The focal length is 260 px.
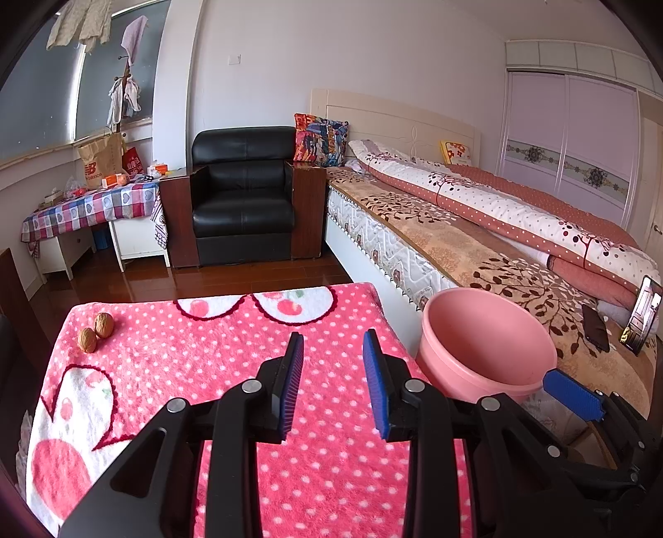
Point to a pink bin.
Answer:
(485, 347)

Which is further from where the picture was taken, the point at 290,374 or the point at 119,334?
the point at 119,334

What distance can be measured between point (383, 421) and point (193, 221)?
136.8cm

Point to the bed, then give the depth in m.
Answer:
(476, 240), 0.636 m

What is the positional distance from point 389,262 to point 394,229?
0.117m

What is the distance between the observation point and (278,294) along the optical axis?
367mm

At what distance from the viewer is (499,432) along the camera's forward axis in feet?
0.167

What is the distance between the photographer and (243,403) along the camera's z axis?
0.218 ft

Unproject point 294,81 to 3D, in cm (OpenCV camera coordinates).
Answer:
(-28.7, -143.6, 150.9)

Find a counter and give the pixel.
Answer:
(232, 343)

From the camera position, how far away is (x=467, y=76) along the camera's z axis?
175.7 cm

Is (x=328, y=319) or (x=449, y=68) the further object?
(x=449, y=68)

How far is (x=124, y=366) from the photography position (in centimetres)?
22.0

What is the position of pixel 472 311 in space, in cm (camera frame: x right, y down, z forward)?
(24.3, 6.8, 39.3)

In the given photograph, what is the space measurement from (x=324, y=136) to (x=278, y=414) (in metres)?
1.798

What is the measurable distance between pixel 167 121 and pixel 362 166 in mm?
1458

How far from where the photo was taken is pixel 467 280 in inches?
19.83

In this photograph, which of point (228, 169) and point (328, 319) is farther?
point (228, 169)

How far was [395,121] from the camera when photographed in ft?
5.840

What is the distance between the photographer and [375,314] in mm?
356
